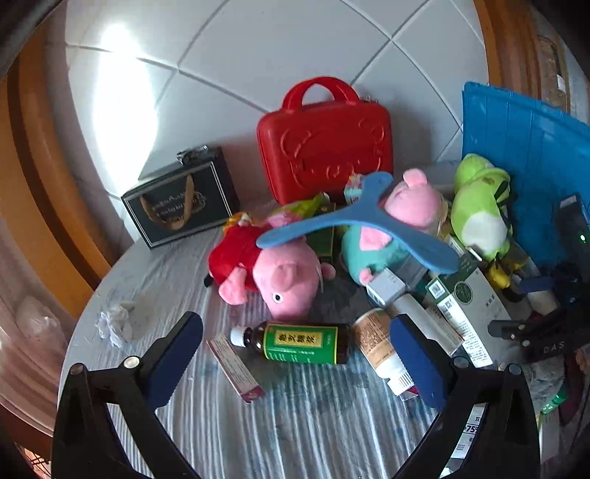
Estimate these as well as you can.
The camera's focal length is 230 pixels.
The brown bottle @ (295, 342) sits 24.1 cm from the camera.
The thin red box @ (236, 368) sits 25.2 cm from the camera.
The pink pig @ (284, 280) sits 26.7 cm from the camera.
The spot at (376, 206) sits 30.1 cm from the camera.
